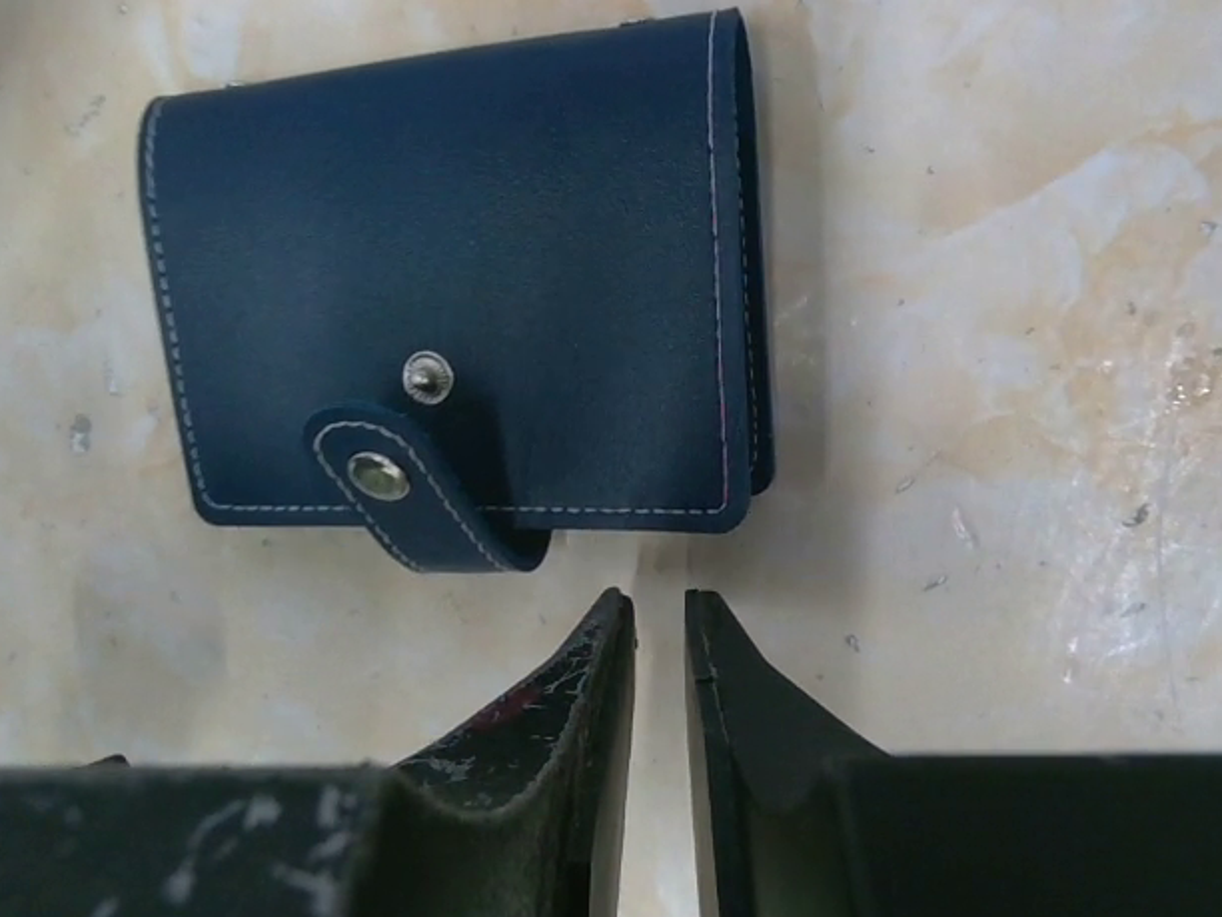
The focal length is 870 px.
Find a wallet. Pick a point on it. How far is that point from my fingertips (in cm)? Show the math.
Where the fingertips would meet: pixel (662, 604), depth ≈ 14.9 cm
Wallet: pixel (452, 228), depth ≈ 13.5 cm
Ahead = object depth − fingertip depth = 13.5 − 14.9 = -1.4 cm
Right of the fingertips ≈ -3.2 cm
Down from the fingertips ≈ -6.1 cm
Total distance = √(ahead² + right² + down²) = √((-1.4)² + (-3.2)² + (-6.1)²) = 7.0 cm
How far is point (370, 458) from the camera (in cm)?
12.8
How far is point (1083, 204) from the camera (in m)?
0.129
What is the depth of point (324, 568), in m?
0.174
